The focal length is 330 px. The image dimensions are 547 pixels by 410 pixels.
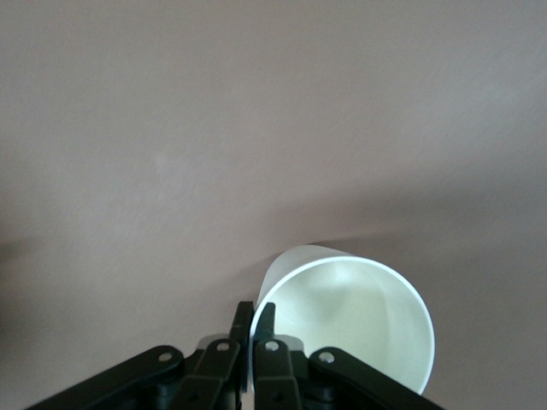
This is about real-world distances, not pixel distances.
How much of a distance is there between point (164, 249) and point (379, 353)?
0.149 m

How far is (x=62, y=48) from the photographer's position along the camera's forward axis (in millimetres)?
225

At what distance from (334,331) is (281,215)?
0.266 feet

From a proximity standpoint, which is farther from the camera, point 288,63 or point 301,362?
point 288,63

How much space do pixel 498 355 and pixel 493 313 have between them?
2.8cm

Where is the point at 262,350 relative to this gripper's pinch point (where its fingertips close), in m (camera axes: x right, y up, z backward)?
(0.006, 0.012, 0.048)

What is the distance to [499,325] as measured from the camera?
0.714ft

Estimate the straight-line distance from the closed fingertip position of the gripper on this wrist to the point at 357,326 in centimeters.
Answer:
6.7

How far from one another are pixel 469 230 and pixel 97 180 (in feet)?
0.829

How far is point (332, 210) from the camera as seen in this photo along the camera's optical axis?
0.220 meters

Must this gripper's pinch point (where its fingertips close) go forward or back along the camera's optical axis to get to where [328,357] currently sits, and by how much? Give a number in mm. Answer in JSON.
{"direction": "back", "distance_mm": 55}

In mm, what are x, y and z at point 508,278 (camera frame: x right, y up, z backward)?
(154, -46, -217)

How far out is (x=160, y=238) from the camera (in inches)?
8.90

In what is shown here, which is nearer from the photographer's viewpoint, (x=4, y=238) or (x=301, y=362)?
(x=301, y=362)

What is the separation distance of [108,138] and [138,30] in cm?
7.6

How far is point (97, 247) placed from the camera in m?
0.228

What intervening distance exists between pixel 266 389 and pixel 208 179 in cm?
15.7

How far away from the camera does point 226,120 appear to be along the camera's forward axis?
0.222 m

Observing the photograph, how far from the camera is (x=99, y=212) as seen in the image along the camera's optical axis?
8.95 inches

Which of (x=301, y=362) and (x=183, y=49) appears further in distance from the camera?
(x=183, y=49)

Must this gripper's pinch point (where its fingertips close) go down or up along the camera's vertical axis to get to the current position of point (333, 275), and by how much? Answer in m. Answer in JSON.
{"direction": "up", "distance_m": 0.020}

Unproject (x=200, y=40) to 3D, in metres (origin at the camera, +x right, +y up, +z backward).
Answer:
(-0.051, 0.113, -0.221)

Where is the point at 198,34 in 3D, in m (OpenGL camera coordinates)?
(-0.052, 0.117, -0.221)

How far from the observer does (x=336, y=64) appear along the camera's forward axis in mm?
217

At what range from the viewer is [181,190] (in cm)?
22.4
